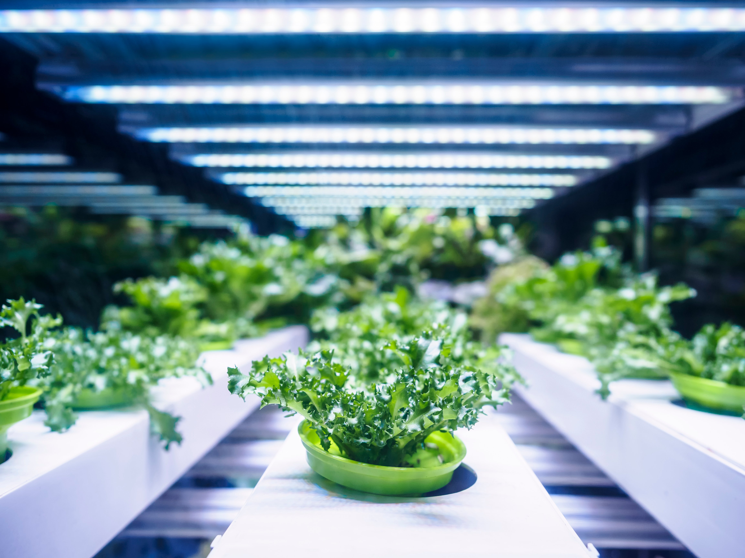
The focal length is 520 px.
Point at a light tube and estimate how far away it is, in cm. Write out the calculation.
Position in the image: (401, 91)
Endpoints: (67, 91), (734, 91)
Span in the image = 734 - 67 = 667 px
Physical span ≈ 118.0 cm
Depth = focal length * physical span / span in the image = 520 * 118.0 / 667 = 92.0 cm
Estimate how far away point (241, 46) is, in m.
0.899
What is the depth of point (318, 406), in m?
0.528
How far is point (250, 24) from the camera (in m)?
0.747
